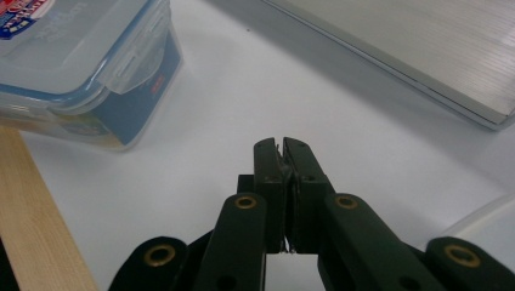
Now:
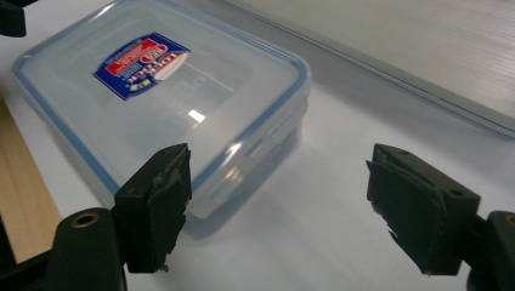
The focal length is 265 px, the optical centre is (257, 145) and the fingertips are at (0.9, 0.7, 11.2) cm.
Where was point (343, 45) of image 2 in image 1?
[340, 30]
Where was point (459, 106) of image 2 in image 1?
[446, 96]
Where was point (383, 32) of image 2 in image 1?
[381, 19]
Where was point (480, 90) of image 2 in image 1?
[467, 82]
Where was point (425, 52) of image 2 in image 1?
[419, 42]
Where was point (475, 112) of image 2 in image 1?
[460, 103]
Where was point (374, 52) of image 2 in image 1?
[370, 39]
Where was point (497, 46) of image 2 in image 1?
[486, 41]
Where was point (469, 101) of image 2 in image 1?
[455, 92]
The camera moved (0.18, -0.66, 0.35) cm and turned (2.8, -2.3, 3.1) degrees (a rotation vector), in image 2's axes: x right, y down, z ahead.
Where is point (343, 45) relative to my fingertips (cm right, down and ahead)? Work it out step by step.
In image 1: (340, 30)
Lens distortion: small
Without the rotation = (340, 30) rotated by (-2.8, 2.3, -3.1) degrees = (344, 39)
Shift in y = 39 - 45 = -6 px, too small to triangulate
Depth: about 23.4 cm
Right of the camera = (x - centre x) * depth / focal length = (343 - 257) * 23.4 / 265 = 7.6 cm
Down from the camera = (y - centre y) * depth / focal length = (45 - 145) * 23.4 / 265 = -8.8 cm
Offset = (right, down, depth) - fingertips = (7.6, -8.8, 23.4) - (0.9, 0.7, 11.2) = (6.7, -9.5, 12.2) cm
Between the fingers? no
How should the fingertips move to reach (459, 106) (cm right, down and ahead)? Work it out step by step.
In image 1: (446, 96)
Lens distortion: small
Without the rotation = (446, 96) rotated by (-2.8, 2.3, -3.1) degrees = (458, 97)
Shift in y = 97 - 106 = -9 px, too small to triangulate
Depth: about 19.0 cm
Right of the camera: about 14.7 cm
Down from the camera: about -2.8 cm
Offset = (right, down, depth) - fingertips = (14.7, -2.8, 19.0) - (0.9, 0.7, 11.2) = (13.8, -3.5, 7.8) cm
Between the fingers? no
